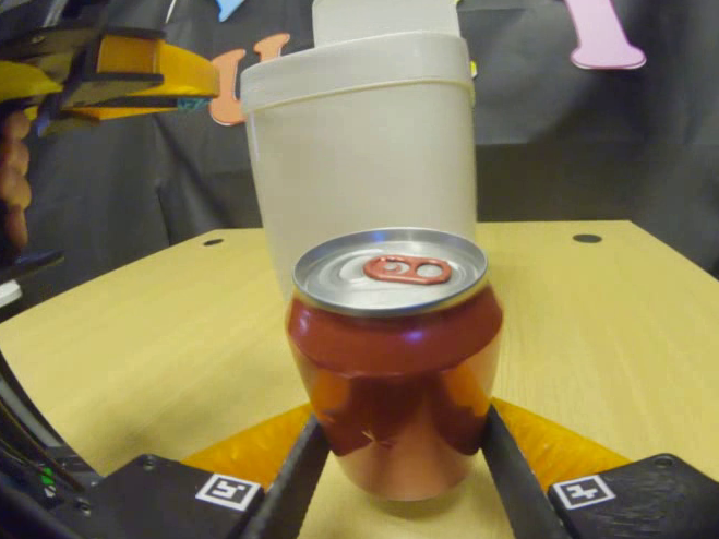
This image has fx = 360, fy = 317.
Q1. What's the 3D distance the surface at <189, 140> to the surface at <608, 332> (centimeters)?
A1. 118.9 centimeters or so.

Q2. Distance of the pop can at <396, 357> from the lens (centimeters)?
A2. Its depth is about 7.9 centimeters.

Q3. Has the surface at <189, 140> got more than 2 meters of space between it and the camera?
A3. no

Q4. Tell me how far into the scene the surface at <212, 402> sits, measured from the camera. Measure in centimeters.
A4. The camera is 26.1 centimeters from the surface at <212, 402>.

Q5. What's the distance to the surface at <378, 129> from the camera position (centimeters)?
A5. The surface at <378, 129> sits about 23.3 centimeters away.

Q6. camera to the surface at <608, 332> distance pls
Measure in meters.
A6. Roughly 0.255 meters from the viewpoint.

